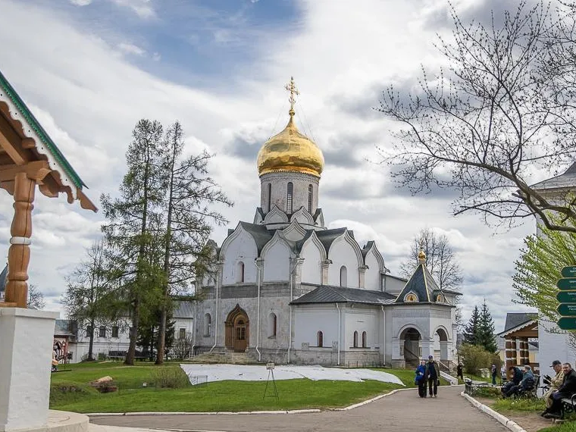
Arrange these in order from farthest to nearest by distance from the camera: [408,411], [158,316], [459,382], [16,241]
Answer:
[158,316]
[459,382]
[408,411]
[16,241]

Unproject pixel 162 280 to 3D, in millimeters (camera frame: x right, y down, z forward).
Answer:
(-5828, 2974, 30543)

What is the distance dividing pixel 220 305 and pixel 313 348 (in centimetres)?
750

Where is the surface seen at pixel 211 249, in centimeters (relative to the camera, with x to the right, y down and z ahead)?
(-393, 174, 3395)

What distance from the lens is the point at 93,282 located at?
3340cm

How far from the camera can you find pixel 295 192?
44.6m

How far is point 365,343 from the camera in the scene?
38.3m

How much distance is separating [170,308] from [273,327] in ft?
29.3

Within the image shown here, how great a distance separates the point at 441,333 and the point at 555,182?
21.2 metres

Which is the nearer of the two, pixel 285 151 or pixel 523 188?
pixel 523 188

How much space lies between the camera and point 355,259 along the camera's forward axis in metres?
43.2

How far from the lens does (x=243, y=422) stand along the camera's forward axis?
12827 mm

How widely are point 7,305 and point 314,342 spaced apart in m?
31.4

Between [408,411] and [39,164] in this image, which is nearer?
[39,164]

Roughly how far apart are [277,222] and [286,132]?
255 inches

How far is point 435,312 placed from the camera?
124 ft

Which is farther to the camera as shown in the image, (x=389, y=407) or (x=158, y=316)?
(x=158, y=316)

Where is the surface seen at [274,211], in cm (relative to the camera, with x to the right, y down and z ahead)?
(-90, -33, 4433)

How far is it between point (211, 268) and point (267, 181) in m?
9.36

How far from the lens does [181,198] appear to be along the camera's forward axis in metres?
33.8

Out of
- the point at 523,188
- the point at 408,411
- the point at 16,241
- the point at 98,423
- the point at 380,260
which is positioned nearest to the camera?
the point at 16,241

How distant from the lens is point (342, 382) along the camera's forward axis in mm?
23709

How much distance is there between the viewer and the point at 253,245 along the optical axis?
4174 centimetres
